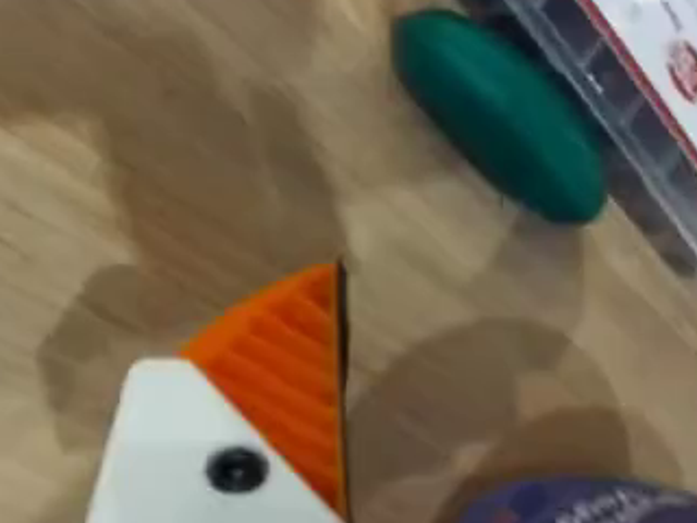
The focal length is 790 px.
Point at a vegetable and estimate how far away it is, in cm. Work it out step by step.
Pixel: (499, 114)
Edges: (405, 13), (599, 207)
Size in the image = sqrt((599 - 405)^2 + (207 - 13)^2) = 274 px
Actual size: about 9.1 cm
Distance = focal length * actual size / size in the image = 790 * 9.1 / 274 = 26.2 cm
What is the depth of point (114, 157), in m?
0.22
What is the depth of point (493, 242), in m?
0.28
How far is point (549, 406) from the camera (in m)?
0.30
